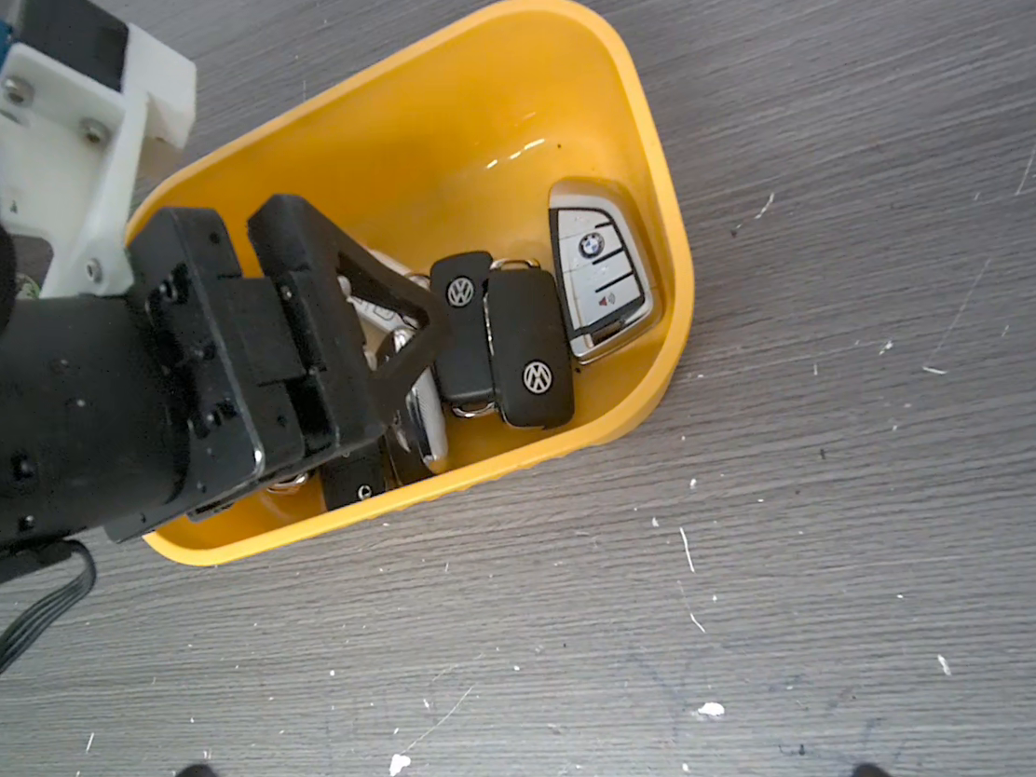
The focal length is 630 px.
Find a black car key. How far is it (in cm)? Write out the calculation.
Pixel: (460, 368)
Edges: (461, 253), (462, 411)
Size in pixels = √((462 - 461)² + (411 - 253)²) = 158 px
Physical size ≈ 6.4 cm
Depth = focal length × physical size / size in pixels = 630 × 6.4 / 158 = 25.5 cm
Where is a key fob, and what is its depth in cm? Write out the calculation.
Pixel: (529, 348)
Edges: (489, 350), (566, 340)
Size in pixels = √((566 - 489)² + (350 - 340)²) = 78 px
Physical size ≈ 3.2 cm
Depth = focal length × physical size / size in pixels = 630 × 3.2 / 78 = 25.8 cm
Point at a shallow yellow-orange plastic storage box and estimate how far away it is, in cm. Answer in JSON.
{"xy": [429, 155], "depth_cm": 28.8}
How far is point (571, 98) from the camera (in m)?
0.27
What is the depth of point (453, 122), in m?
0.27
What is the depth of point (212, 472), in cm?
15.7
